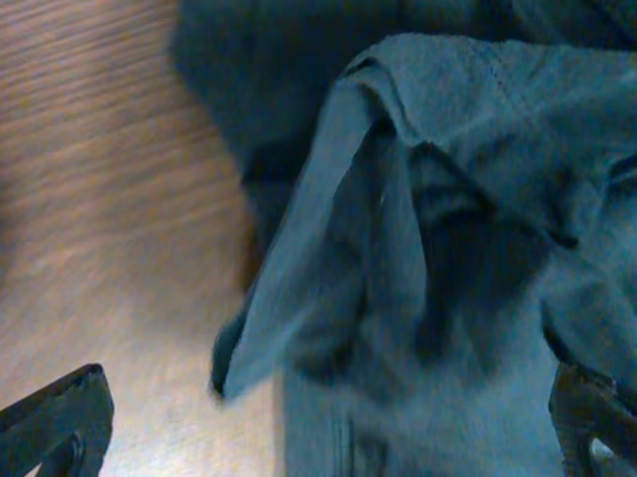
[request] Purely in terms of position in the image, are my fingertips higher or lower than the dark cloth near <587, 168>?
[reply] Lower
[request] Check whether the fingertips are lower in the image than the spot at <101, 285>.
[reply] Yep
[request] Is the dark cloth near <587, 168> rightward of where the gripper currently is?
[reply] Yep
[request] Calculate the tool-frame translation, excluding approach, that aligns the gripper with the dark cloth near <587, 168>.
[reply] Right by 3.1 inches, then up by 1.1 inches
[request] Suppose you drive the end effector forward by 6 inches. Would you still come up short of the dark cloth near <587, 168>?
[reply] Nope
